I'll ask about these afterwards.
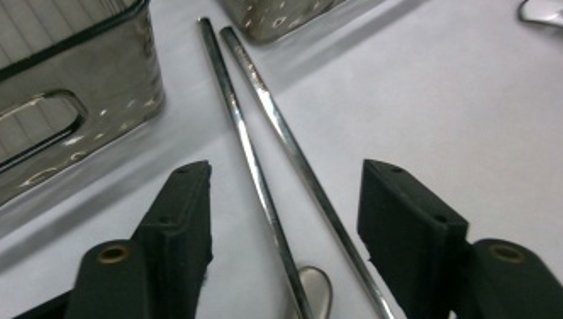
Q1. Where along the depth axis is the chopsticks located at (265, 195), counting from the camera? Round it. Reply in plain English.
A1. The chopsticks located at (265, 195) sits about 17 centimeters away.

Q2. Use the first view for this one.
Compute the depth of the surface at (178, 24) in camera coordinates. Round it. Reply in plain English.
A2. 18 centimeters, roughly.

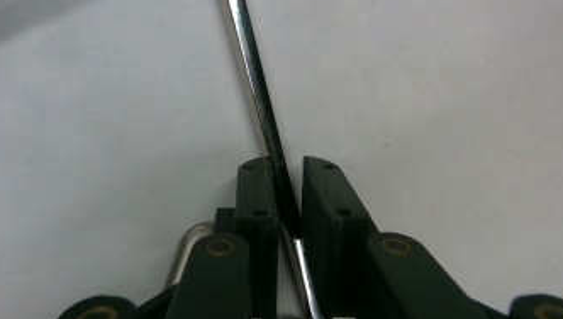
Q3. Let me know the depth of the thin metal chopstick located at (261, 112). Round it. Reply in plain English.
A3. Roughly 11 centimeters from the viewpoint.

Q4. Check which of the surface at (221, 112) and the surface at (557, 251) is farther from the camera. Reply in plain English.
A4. The surface at (557, 251), I'd say.

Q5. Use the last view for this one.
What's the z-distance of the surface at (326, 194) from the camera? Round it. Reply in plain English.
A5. About 8 centimeters from the camera.

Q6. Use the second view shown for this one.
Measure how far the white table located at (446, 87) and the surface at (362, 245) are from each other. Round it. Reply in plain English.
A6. Close to 7 centimeters.

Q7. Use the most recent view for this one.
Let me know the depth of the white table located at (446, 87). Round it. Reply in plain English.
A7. Around 12 centimeters.

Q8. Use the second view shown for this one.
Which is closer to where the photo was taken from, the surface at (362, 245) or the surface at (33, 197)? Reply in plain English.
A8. The surface at (362, 245) is closer to the camera.

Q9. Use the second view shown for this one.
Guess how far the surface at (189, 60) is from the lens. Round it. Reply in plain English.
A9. Close to 11 centimeters.

